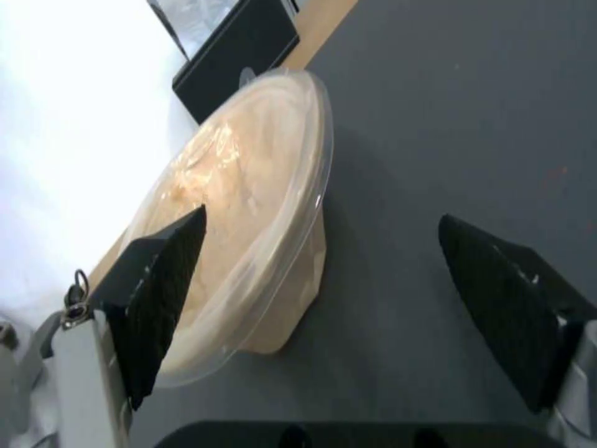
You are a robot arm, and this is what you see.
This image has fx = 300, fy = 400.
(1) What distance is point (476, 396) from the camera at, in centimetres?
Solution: Estimated at 12.0 cm.
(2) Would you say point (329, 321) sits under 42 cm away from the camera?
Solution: Yes.
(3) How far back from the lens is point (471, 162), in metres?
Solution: 0.174 m, roughly.
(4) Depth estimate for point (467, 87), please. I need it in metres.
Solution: Around 0.203 m.
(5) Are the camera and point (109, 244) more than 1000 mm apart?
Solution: No.
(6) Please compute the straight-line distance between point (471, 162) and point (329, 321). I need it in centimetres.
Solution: Close to 10.8 cm.
